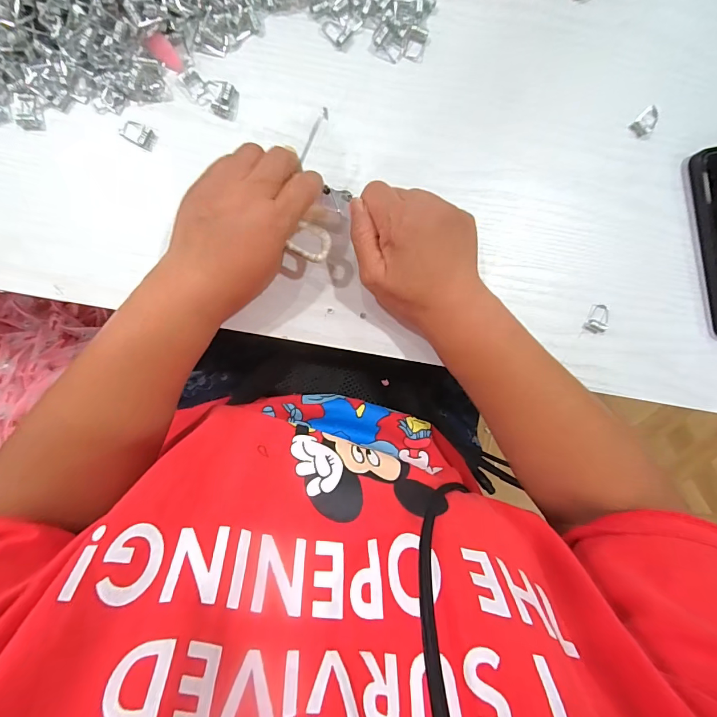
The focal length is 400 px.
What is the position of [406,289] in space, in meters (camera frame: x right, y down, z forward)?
(0.033, -0.048, 0.278)

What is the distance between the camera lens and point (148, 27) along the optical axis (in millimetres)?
280

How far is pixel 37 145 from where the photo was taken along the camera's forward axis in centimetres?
29.0

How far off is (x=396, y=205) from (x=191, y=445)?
7.98 inches

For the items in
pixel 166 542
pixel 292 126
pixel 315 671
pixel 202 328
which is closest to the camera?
pixel 315 671

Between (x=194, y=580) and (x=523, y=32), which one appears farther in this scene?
(x=523, y=32)

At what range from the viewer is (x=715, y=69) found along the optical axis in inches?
13.50

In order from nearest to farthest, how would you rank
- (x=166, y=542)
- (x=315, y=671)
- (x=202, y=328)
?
(x=315, y=671) → (x=166, y=542) → (x=202, y=328)

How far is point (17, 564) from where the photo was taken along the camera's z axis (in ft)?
0.663

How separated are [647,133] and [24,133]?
0.491 m

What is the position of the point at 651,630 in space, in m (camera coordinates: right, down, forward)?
(0.136, 0.127, 0.191)

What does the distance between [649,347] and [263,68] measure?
0.390 meters

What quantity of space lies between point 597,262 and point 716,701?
290 mm

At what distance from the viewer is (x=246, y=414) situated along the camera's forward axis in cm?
28.6

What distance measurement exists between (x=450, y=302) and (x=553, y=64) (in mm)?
229

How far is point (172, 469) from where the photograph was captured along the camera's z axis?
229 mm

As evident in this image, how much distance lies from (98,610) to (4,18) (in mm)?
365

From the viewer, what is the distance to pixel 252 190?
0.812 ft

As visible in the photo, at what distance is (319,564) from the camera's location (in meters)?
0.206

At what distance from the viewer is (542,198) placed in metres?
0.335

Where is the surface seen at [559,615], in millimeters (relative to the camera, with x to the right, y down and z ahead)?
(102, 131, 208)

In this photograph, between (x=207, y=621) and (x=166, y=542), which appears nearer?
(x=207, y=621)

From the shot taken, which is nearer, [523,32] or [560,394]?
[560,394]
